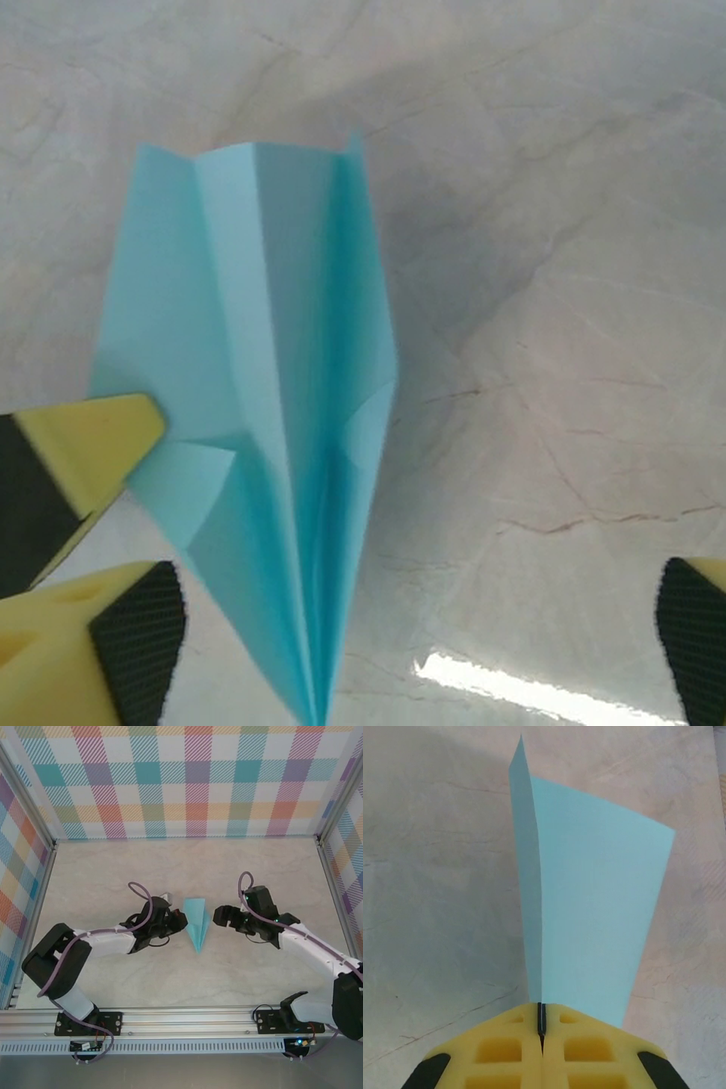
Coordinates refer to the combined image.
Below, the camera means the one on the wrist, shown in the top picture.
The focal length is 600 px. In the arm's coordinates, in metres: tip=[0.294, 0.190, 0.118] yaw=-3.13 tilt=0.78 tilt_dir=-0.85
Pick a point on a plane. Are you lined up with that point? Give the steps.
Plane: at (259, 438)
Spot straight below the gripper: (608, 507)
Gap right in the picture ≈ -0.098 m
Gap up in the picture ≈ 0.021 m
Picture right, in the arm's axes = (cos(yaw), sin(yaw)) = (cos(-3.13), sin(-3.13)) = (-1.000, -0.012)
Picture up, in the arm's axes = (-sin(yaw), cos(yaw)) = (0.012, -1.000)
Move = gap right * picture right + gap up * picture up = -0.098 * (-1.000, -0.012) + 0.021 * (0.012, -1.000) = (0.098, -0.020) m
Target = tip + move = (0.294, 0.190) + (0.098, -0.020) = (0.392, 0.170) m
Length of the move = sqrt(0.098^2 + (-0.020)^2) = 0.100 m
Lined up (within 0.02 m)? 0.100 >= 0.02, so no
